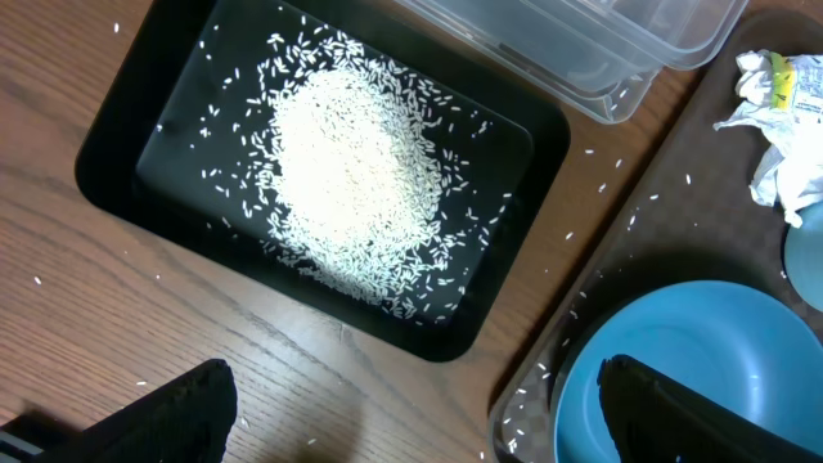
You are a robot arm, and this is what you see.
side offset the large blue dish near <710, 332>: Right by 22.6 cm
the brown tray near <701, 236> distance (gripper tips): 31.7 cm
end effector to the large blue dish near <710, 332> axial: 18.0 cm
fingertips to the black tray near <138, 174>: 28.1 cm
